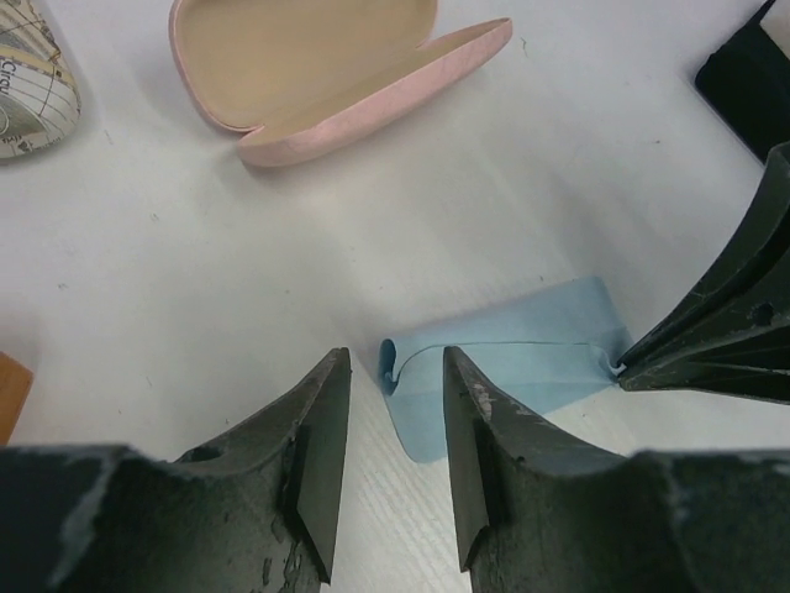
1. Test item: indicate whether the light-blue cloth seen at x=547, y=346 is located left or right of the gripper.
right
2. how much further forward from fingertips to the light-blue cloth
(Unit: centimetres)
4.9
